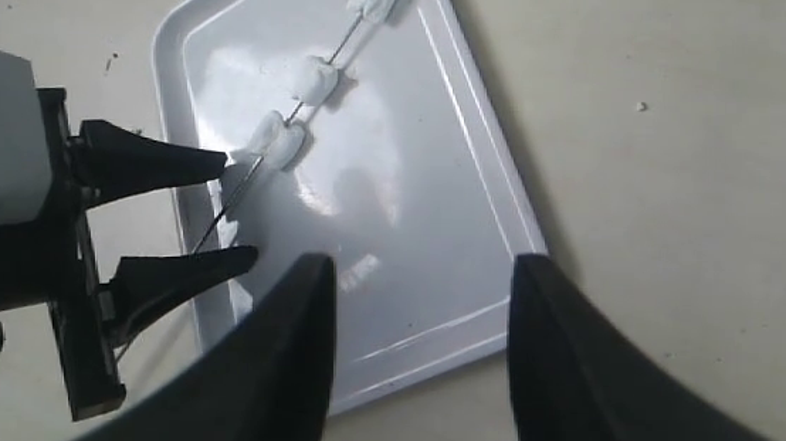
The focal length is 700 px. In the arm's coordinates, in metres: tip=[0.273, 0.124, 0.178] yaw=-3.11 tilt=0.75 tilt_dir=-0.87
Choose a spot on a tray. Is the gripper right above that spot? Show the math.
Tray: pixel (403, 189)
Where the gripper would land: (655, 287)
Error right in the image ~ -0.119 m
Error up in the image ~ 0.044 m
Image right, in the arm's axes = (cos(yaw), sin(yaw)) = (cos(-3.11), sin(-3.11)) = (-1.000, -0.032)
Image up, in the arm's axes = (-sin(yaw), cos(yaw)) = (0.032, -1.000)
Move = error right * image right + error up * image up = -0.119 * (-1.000, -0.032) + 0.044 * (0.032, -1.000) = (0.120, -0.040) m
New position = tip + move = (0.273, 0.124) + (0.120, -0.040) = (0.393, 0.084) m
Distance to move = sqrt(0.120**2 + (-0.040)**2) = 0.126 m
Lined up (within 0.02 m)? 0.126 >= 0.02, so no
